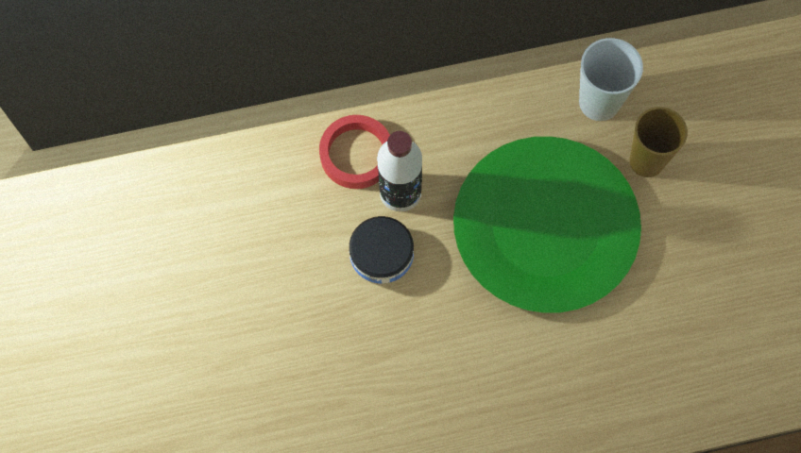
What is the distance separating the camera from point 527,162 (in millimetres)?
1691

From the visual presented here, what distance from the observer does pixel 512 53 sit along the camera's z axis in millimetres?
2512

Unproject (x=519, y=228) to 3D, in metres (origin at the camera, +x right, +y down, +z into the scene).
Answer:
(0.158, 0.003, 1.666)

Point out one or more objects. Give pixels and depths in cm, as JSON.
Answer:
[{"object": "plate", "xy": [547, 224], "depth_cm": 166.8}, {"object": "cup", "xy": [658, 138], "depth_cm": 167.7}]

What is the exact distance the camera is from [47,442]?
1.582 m

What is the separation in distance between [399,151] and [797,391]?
1.957ft

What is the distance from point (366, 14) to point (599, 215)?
0.747 meters

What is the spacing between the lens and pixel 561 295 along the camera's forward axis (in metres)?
1.627

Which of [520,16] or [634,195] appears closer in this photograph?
[634,195]

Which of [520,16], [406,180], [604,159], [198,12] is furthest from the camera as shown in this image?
[520,16]

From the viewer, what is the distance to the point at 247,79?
93.24 inches

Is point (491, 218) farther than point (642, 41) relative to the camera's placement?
No

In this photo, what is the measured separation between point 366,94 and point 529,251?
2.993 ft

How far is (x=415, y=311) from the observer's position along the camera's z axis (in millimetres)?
1634

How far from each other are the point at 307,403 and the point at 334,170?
31.3 centimetres

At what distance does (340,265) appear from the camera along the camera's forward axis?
1.656 metres

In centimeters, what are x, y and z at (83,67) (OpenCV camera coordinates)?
(-55.5, -27.9, 218.8)

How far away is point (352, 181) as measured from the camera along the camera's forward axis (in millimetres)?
1669
